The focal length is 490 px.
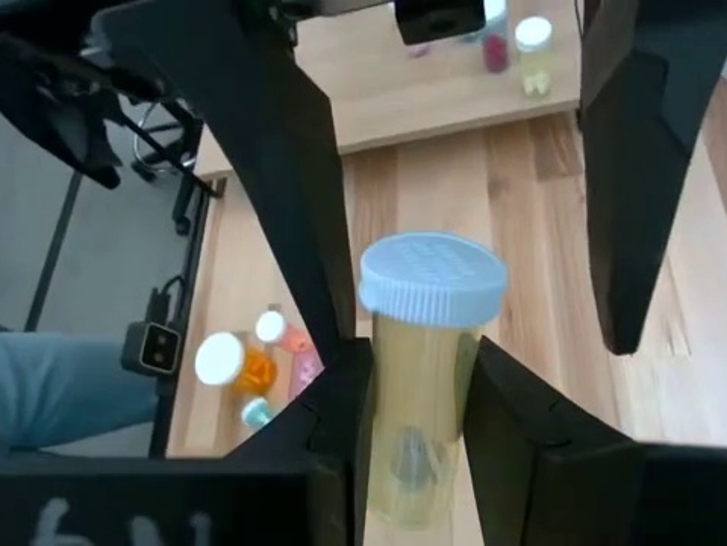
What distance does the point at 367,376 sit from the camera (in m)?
0.085

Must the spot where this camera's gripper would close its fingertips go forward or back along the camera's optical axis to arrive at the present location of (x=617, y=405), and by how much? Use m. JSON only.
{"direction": "forward", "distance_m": 0.239}

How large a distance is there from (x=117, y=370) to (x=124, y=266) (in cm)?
113.6

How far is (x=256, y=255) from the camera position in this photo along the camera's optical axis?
521 mm

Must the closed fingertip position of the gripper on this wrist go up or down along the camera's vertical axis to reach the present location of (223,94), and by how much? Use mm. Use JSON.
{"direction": "up", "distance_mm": 52}

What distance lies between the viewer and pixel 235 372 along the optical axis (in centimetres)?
39.6

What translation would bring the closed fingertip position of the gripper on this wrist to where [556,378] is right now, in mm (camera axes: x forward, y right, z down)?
(260, 137, 61)

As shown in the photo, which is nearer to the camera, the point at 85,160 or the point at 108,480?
the point at 108,480

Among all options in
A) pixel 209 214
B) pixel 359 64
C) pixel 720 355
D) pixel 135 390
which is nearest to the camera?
pixel 720 355

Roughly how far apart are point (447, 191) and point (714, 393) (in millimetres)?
264

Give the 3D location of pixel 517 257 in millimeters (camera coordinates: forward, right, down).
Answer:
(418, 131, -14)

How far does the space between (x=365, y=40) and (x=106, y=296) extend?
1.599 m

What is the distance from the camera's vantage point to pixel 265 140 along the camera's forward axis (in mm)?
91

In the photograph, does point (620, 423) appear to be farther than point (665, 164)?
Yes

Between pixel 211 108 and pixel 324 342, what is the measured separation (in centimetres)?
5.0

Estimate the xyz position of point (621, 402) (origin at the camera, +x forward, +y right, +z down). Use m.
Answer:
(0.348, 0.185, 0.093)

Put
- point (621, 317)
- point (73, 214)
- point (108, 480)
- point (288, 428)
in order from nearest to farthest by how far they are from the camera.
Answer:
point (108, 480) → point (288, 428) → point (621, 317) → point (73, 214)

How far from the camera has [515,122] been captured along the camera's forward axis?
1.547 ft

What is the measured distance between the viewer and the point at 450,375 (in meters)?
0.082

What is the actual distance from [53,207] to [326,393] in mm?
2474

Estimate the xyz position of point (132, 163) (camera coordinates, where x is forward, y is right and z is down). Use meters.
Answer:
(1.908, -0.914, -0.434)

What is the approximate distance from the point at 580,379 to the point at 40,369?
723mm

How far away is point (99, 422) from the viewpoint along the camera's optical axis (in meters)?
0.765

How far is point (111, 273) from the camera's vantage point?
180.9cm

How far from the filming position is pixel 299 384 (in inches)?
16.93

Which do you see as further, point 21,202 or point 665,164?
point 21,202

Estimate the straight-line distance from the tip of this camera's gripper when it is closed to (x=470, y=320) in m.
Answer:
0.035
